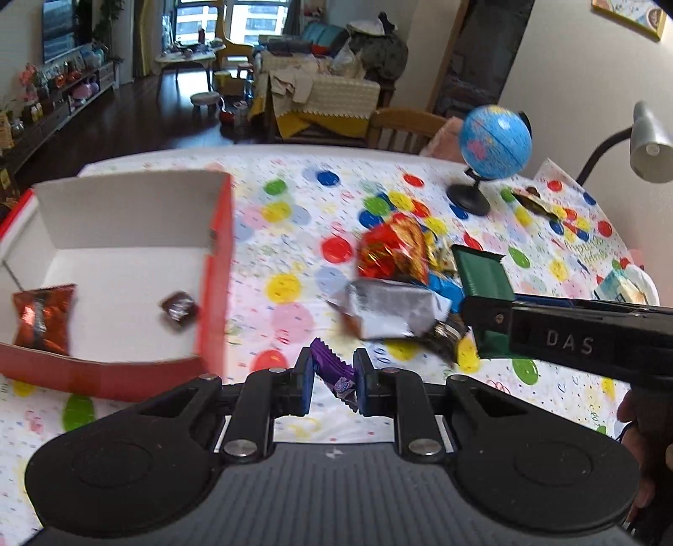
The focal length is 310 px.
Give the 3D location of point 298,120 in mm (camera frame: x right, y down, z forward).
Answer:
(-234, -1044, 1856)

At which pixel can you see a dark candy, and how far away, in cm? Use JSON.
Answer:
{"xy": [179, 309], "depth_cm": 28.2}

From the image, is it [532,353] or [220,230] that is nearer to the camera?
[532,353]

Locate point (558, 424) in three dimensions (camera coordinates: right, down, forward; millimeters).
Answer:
(55, 35, 56)

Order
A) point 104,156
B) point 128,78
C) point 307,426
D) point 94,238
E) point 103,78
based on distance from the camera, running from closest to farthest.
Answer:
point 307,426, point 94,238, point 104,156, point 103,78, point 128,78

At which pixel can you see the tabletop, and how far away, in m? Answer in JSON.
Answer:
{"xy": [295, 219], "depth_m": 0.434}

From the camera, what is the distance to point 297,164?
53.8 centimetres

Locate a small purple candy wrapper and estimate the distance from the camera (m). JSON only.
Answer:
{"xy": [332, 370], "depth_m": 0.127}

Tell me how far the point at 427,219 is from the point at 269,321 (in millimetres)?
318

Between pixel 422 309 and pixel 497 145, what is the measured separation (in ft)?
1.09

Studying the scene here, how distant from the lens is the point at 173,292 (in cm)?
31.4

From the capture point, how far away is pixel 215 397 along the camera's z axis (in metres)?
0.09

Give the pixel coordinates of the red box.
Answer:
(213,294)

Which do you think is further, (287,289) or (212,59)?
(212,59)

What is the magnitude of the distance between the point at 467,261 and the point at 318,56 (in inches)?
105.04

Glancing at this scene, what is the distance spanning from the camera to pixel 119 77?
2.84 m

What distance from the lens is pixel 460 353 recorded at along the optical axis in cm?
33.2

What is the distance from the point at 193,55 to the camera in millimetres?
2416

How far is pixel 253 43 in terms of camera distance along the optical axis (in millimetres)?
3496

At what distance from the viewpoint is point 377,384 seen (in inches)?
3.95

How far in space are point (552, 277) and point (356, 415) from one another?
44.1 centimetres

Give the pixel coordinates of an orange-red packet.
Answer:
[42,317]
